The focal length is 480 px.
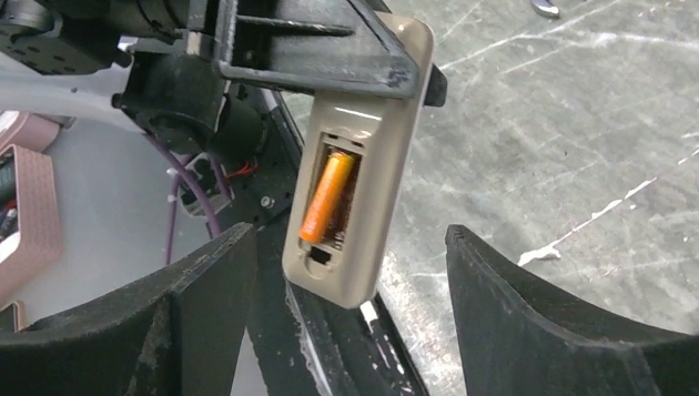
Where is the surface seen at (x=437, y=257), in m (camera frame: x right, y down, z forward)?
(0.070, 0.047, 0.383)

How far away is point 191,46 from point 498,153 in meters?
0.263

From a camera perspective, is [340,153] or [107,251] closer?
[340,153]

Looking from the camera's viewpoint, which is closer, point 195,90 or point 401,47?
point 401,47

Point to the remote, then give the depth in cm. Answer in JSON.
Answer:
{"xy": [384, 169], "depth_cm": 20.4}

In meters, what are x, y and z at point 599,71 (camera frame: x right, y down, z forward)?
(0.194, -0.098, 0.361)

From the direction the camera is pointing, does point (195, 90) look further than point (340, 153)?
Yes

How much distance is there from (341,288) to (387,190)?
50 millimetres

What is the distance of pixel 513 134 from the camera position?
0.381m

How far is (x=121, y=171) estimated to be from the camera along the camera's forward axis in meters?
0.604

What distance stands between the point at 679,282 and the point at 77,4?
38.6 cm

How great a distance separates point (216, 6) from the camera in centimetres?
20.6

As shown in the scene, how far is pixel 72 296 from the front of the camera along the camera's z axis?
580 millimetres

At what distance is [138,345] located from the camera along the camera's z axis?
0.246 ft

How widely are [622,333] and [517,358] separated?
18 millimetres

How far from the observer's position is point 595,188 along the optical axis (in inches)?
13.38

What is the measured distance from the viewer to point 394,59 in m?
0.183

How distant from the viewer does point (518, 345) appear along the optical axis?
0.075 metres
